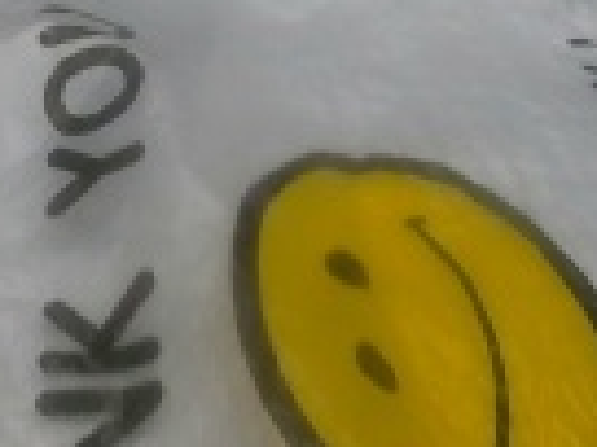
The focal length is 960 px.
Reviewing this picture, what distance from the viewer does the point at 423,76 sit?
281mm

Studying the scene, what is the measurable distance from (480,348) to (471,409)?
0.02 meters

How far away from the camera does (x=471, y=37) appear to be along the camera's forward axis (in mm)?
296

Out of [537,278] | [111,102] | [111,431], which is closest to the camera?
[111,431]

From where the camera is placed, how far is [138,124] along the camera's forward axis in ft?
0.84

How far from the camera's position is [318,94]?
272 millimetres

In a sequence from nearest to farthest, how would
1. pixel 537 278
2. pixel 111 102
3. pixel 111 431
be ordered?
1. pixel 111 431
2. pixel 537 278
3. pixel 111 102

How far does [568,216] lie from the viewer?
9.65 inches

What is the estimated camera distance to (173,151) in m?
0.25

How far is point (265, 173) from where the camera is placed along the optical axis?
9.73 inches

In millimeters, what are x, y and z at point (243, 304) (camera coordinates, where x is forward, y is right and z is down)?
(217, -13, 18)

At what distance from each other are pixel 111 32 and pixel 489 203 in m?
0.12

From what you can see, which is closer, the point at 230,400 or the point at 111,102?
the point at 230,400

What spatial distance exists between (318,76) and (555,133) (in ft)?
0.22

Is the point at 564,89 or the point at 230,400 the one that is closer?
the point at 230,400

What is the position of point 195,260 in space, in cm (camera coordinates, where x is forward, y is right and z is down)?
(22.5, -2.5, 0.9)

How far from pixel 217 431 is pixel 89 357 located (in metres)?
0.03

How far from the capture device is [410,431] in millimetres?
197

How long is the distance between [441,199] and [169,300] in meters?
0.07

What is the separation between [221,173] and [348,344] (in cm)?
6.1

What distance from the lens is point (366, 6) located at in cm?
30.4

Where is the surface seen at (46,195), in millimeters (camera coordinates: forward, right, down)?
(236, -64, -7)
